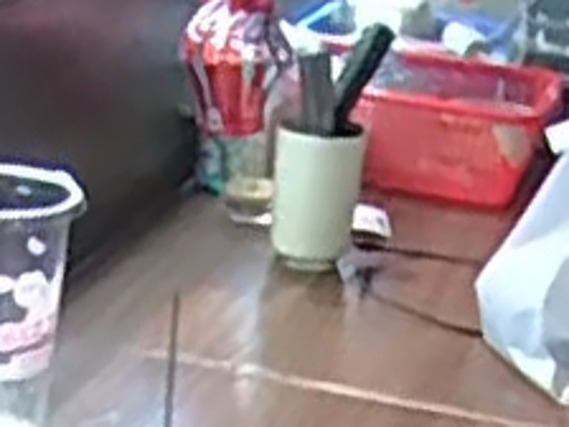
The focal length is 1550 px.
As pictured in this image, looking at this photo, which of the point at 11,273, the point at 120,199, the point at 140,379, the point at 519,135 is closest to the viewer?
the point at 11,273

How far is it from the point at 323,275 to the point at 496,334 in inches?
8.69

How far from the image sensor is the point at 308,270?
1327 millimetres

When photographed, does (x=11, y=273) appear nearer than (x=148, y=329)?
Yes

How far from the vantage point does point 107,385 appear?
106.7 cm

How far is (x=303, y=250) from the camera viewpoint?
1.356 m

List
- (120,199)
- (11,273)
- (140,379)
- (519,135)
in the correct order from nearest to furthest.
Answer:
(11,273) < (140,379) < (120,199) < (519,135)

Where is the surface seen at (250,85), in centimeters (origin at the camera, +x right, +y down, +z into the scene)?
(-2.9, -10.8, 131.2)

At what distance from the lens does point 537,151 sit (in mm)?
1585

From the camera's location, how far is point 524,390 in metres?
1.126

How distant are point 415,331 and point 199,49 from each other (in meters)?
0.289

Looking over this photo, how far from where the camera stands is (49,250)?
0.868 metres

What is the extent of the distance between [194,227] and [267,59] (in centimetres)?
19.6

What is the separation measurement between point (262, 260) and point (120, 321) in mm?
196

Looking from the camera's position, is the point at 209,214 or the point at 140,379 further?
the point at 209,214

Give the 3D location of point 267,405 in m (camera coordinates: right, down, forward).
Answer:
(-0.011, 0.131, 1.055)

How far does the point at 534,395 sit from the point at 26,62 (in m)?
0.444

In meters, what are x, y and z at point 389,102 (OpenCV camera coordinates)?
(0.109, -0.114, 1.610)

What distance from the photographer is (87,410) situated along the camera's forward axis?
101.9 cm

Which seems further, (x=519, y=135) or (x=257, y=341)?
(x=519, y=135)

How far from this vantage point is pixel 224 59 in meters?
1.287

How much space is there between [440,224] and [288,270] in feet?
0.824

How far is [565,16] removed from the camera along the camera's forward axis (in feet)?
6.410
